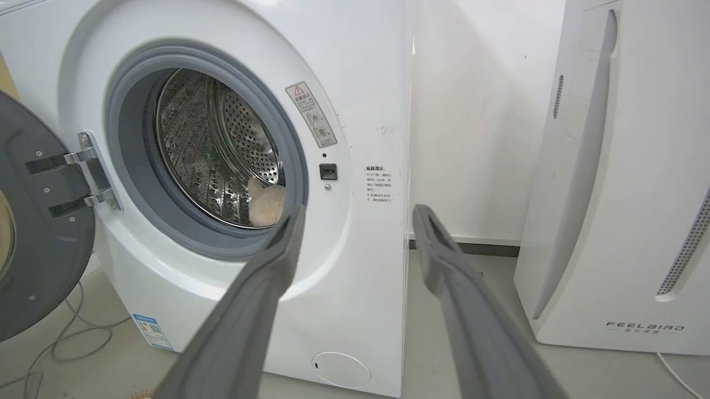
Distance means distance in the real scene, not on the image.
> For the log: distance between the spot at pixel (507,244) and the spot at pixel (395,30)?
Best guess: 33.3 in.
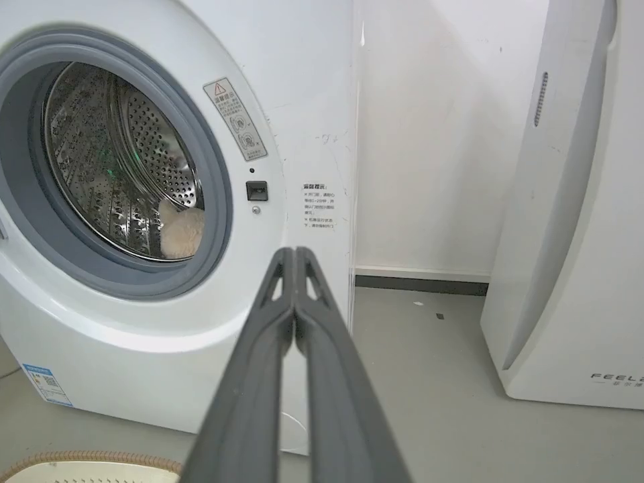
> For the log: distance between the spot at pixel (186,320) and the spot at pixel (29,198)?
Best guess: 11.2 in.
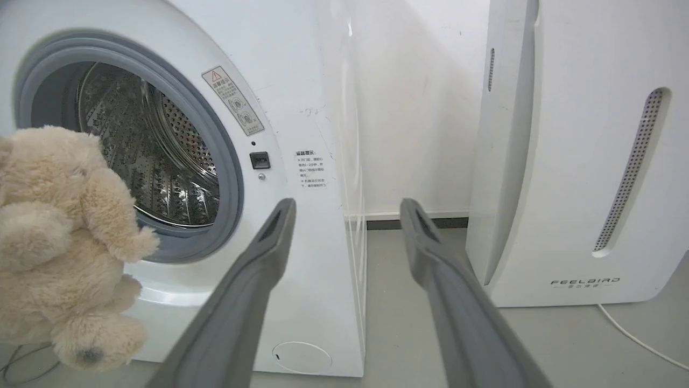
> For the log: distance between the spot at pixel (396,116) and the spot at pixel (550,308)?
Best guess: 25.0 in.
